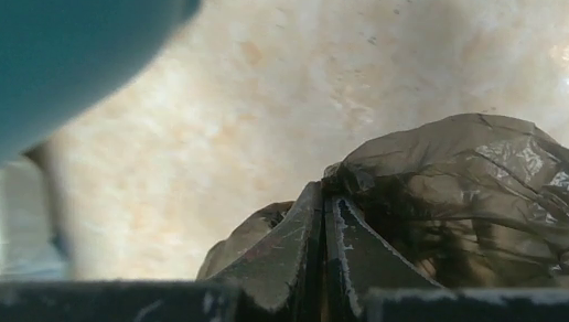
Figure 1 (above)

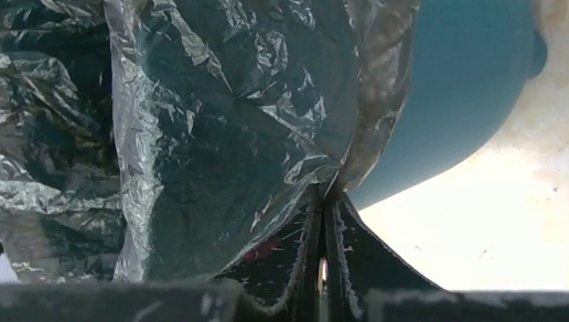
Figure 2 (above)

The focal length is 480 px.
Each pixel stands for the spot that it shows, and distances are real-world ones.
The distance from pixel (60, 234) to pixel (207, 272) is 6.2 inches.
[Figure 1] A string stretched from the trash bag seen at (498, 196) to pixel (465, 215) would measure 0.5 inches.
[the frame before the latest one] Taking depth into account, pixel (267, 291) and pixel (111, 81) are 9.5 inches apart.
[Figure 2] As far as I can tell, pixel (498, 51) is 10.2 inches from the camera.
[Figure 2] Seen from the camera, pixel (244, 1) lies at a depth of 4.7 inches.
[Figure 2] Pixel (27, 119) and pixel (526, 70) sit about 12.2 inches from each other.
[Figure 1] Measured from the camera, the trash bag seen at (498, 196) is 5.6 inches away.
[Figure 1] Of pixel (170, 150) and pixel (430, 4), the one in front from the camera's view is pixel (430, 4).
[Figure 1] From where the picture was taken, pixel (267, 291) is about 2.8 inches away.
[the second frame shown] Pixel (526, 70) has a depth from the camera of 11.4 inches.
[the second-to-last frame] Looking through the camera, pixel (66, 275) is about 22.7 inches away.
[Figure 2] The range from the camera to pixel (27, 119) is 11.7 inches.
